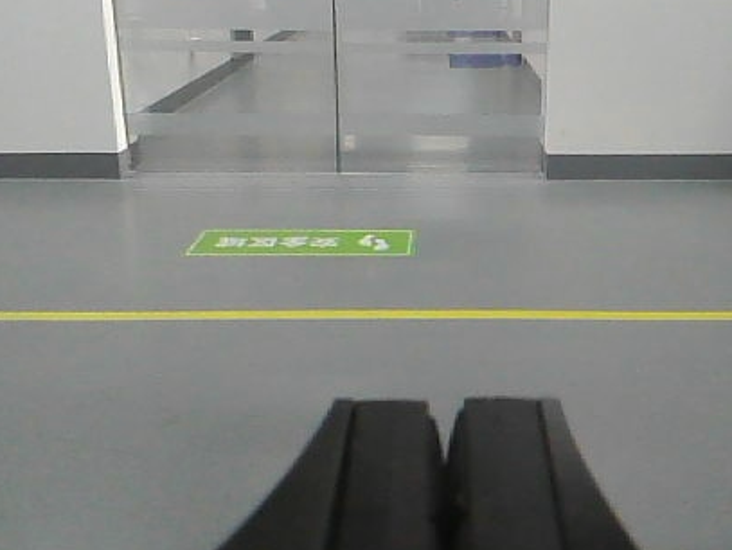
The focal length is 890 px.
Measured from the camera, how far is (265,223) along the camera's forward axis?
10.522 ft

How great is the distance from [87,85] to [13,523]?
96.84 inches

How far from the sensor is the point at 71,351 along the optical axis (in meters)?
2.269

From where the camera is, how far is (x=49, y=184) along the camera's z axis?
3.786m

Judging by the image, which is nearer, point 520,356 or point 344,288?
point 520,356

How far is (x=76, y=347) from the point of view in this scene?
7.516 ft

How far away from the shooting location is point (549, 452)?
0.117 metres

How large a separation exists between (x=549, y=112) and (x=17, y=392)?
2.371 metres

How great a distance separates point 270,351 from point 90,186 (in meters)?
1.845

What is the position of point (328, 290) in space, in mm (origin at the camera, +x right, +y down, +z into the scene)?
(-108, 44, 2604)

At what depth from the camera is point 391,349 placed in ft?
7.295

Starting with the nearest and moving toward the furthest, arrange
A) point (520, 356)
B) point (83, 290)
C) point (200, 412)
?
point (200, 412), point (520, 356), point (83, 290)

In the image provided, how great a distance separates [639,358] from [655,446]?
1.289ft

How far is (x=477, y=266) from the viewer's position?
2746 mm

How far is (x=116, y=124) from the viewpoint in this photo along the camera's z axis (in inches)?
147.88

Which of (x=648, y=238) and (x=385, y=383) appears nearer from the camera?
(x=385, y=383)

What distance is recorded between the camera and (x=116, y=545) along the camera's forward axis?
156.7 centimetres

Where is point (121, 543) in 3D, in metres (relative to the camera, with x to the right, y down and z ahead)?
(-0.411, 0.453, 1.571)

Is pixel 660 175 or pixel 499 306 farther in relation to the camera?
pixel 660 175

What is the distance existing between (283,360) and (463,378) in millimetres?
447

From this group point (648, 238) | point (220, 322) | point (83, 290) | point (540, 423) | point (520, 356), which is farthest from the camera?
point (648, 238)

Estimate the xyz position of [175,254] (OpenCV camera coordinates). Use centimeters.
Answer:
(-61.7, -7.0, 292.2)

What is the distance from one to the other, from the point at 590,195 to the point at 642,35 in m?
0.705
